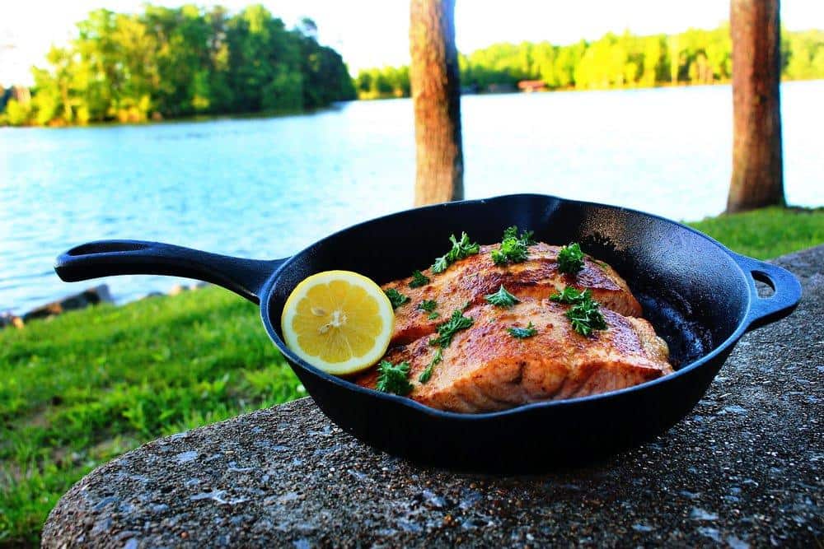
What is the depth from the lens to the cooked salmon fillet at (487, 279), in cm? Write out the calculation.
Edges: (394, 310), (626, 282)
Actual size across the view ≈ 14.4 cm
Apparent size = √((626 - 394)² + (310 - 282)²) = 234 px
Focal length ≈ 700 px
Distance from the camera = focal length · actual size / apparent size = 700 · 14.4 / 234 = 43.1 cm
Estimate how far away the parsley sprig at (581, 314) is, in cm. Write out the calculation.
Edges: (565, 287), (599, 330)
Actual size across the view ≈ 3.0 cm
Apparent size = √((599 - 565)² + (330 - 287)²) = 55 px
Distance from the camera = focal length · actual size / apparent size = 700 · 3.0 / 55 = 38.2 cm
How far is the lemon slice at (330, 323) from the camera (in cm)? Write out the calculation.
Edges: (280, 323), (394, 323)
Actual size across the view ≈ 6.3 cm
Apparent size = 394 - 280 = 114 px
Distance from the camera = focal length · actual size / apparent size = 700 · 6.3 / 114 = 38.7 cm
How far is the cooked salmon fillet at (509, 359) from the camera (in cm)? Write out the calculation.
Edges: (407, 393), (668, 349)
Actual size across the view ≈ 12.9 cm
Apparent size = √((668 - 407)² + (393 - 349)²) = 265 px
Distance from the camera = focal length · actual size / apparent size = 700 · 12.9 / 265 = 34.1 cm
